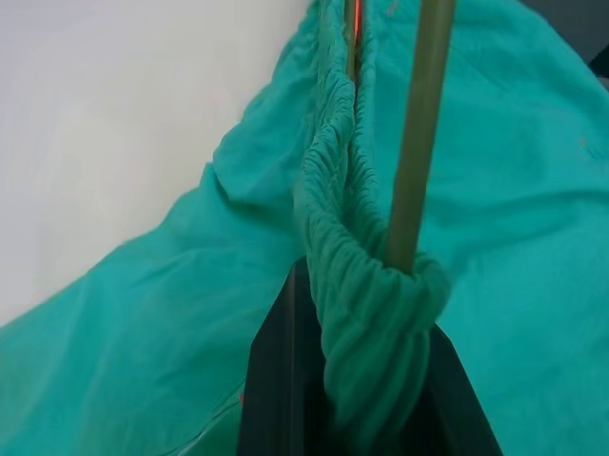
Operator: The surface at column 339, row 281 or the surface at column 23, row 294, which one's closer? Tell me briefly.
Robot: The surface at column 339, row 281 is in front.
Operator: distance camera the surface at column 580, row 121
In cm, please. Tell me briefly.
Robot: The surface at column 580, row 121 sits about 18.0 cm away.
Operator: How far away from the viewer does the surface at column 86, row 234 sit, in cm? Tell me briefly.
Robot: About 20.7 cm.
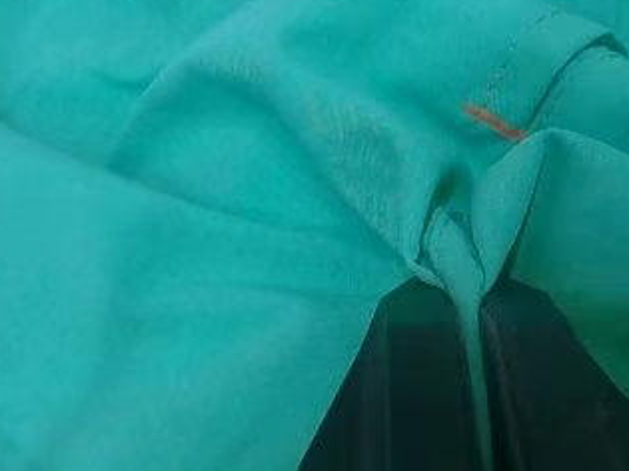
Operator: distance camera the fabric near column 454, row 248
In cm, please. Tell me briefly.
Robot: The fabric near column 454, row 248 sits about 8.8 cm away.
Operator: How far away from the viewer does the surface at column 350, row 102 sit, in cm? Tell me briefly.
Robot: About 10.2 cm.
